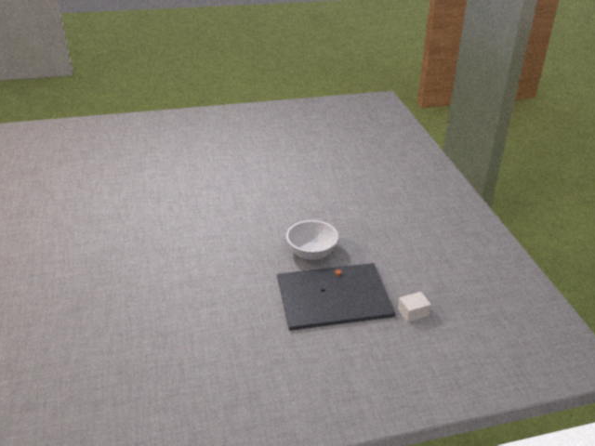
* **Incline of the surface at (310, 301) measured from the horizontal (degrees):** 0
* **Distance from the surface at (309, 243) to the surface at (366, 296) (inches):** 6.9
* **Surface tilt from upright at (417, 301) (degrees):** 90
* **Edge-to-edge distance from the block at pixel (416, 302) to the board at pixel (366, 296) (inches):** 0.4
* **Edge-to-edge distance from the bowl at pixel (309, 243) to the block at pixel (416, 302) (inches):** 6.2
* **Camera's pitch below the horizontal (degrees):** 36
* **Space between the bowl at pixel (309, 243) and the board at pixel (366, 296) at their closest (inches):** 0.8
